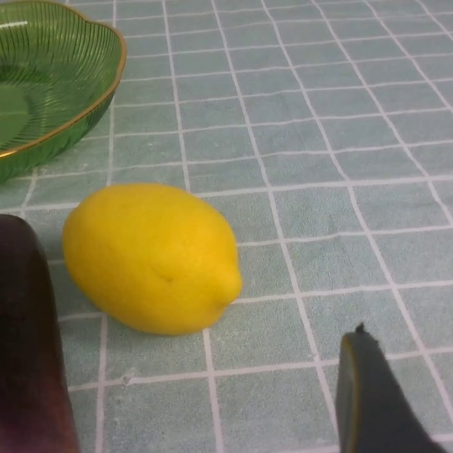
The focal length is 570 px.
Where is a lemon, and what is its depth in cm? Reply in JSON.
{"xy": [150, 258], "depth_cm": 23.3}
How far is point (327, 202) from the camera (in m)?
0.338
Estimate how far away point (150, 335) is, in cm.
27.4
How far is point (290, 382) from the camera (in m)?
0.253
